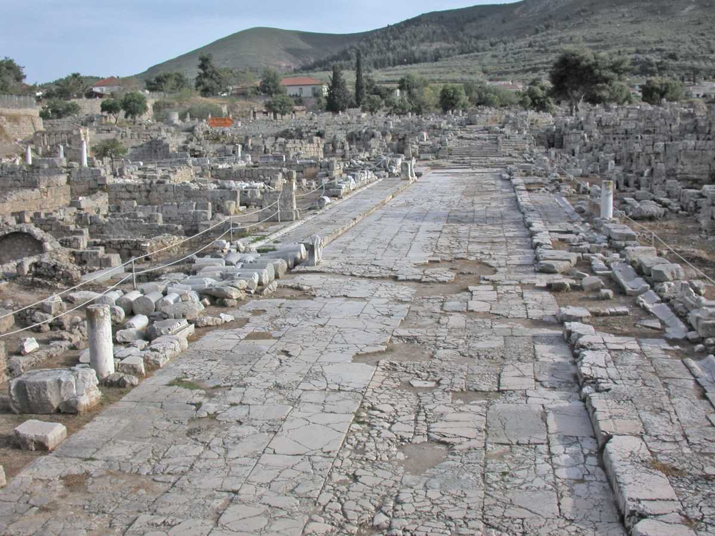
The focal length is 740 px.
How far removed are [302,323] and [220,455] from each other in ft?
10.4

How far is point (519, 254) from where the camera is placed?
11.9m

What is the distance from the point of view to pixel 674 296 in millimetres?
8523

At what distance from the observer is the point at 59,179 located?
21.8m

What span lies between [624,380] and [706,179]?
1896 cm

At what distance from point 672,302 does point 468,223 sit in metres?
7.08

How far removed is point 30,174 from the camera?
2317cm

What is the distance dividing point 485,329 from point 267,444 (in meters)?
3.36

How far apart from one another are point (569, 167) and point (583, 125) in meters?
12.6

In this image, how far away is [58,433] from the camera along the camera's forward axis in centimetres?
529

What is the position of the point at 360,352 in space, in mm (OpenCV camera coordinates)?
(32, 823, 7184)

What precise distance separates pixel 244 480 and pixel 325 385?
1.67m

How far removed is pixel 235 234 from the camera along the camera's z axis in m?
15.4

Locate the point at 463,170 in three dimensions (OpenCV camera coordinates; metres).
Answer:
(4.07, -3.73, 28.39)

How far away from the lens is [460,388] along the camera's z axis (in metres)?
6.27

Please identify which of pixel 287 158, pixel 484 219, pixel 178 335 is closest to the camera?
pixel 178 335

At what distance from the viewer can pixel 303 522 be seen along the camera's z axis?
4.30 meters

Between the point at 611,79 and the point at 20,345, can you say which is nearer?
the point at 20,345

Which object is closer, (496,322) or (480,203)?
(496,322)

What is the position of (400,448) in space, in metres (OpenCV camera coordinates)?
(0.30, 1.27, 5.22)

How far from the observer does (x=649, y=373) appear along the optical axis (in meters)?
6.27

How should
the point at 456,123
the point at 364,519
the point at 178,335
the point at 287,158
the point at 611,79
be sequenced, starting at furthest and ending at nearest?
the point at 611,79 → the point at 456,123 → the point at 287,158 → the point at 178,335 → the point at 364,519
